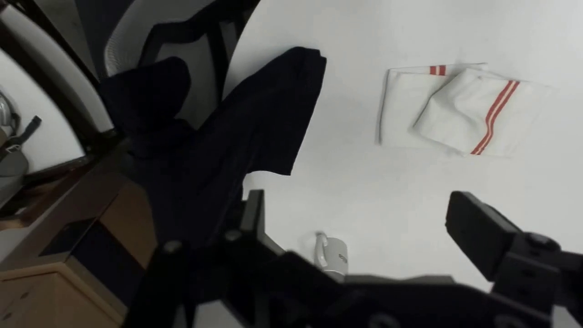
[request] depth check: the surface at (15, 17) vs the surface at (437, 153), which is farther
[reply] The surface at (15, 17).
[request] What's nearer the camera in this picture, the surface at (420, 161) or the surface at (366, 70)?
[reply] The surface at (366, 70).
[request] How far is the surface at (252, 47) from me, looking through this camera, in centimetres?
[reply] 56.1 cm.
[request] What is the true 3D distance from the surface at (366, 70) to the surface at (83, 302), in centimetres?
[reply] 111.2 cm.
[request] how far is it the surface at (437, 153) to the surface at (420, 161)
Measure in centimetres.
[reply] 3.5 cm.
[request] From where this photo was taken, how far away is the surface at (112, 232), in centimetres?
[reply] 116.0 cm.
[request] What's the depth of the surface at (83, 302) in this frame, in centimetres?
[reply] 106.5 cm.
